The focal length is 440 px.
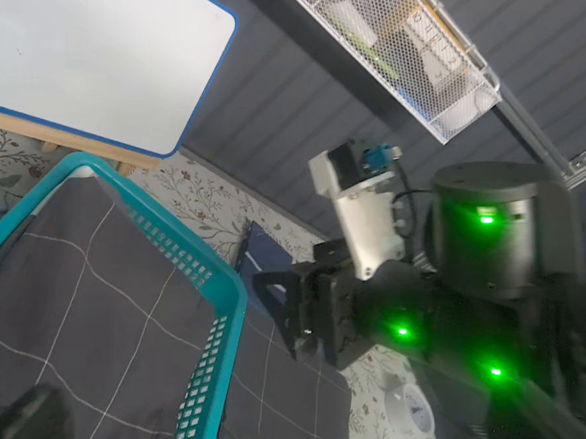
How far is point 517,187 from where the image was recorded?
235 millimetres

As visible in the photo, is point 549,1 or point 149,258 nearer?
point 149,258

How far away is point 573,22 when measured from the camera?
71.4 cm

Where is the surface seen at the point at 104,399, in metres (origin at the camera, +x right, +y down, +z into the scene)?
(-0.170, 0.147, 0.415)

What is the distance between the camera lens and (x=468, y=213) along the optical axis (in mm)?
244

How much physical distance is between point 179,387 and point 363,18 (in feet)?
1.505

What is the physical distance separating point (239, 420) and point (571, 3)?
757mm

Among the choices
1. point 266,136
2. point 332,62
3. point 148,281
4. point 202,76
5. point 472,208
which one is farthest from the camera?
point 266,136

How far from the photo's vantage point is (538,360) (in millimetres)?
263

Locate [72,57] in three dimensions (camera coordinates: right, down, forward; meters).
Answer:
(-0.244, -0.168, 0.460)

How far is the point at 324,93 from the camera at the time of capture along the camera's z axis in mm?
772

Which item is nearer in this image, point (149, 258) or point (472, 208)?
point (472, 208)

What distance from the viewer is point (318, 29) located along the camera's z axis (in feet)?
2.244

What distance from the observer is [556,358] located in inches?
10.20

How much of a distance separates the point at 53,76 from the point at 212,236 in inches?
13.63

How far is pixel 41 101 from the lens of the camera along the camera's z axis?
46.8 cm

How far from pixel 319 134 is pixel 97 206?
49.6cm

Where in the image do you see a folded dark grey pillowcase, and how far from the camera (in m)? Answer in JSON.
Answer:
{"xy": [88, 305], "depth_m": 0.409}
